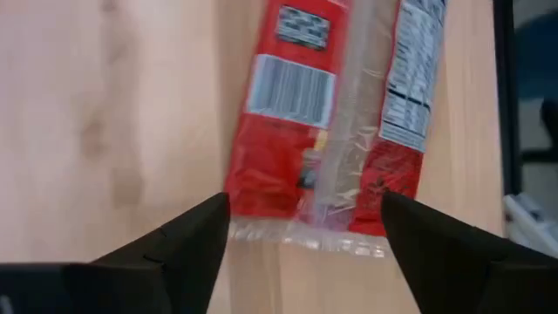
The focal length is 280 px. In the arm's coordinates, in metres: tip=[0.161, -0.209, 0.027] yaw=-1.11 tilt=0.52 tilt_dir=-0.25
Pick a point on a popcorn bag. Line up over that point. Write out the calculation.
Popcorn bag: pixel (328, 146)
Where the gripper would land: (283, 201)
Offset right in the picture ≈ 0.022 m
Offset up in the picture ≈ 0.026 m
Picture right, in the arm's axes = (cos(yaw), sin(yaw)) = (cos(-1.11), sin(-1.11)) = (0.445, -0.896)
Picture up, in the arm's axes = (-sin(yaw), cos(yaw)) = (0.896, 0.445)
Move = offset right * picture right + offset up * picture up = 0.022 * (0.445, -0.896) + 0.026 * (0.896, 0.445) = (0.033, -0.008) m
Target = tip + move = (0.161, -0.209) + (0.033, -0.008) = (0.194, -0.217) m
Length of the move = sqrt(0.033^2 + (-0.008)^2) = 0.034 m
Lined up before the move (within 0.02 m)? 0.034 >= 0.02, so no
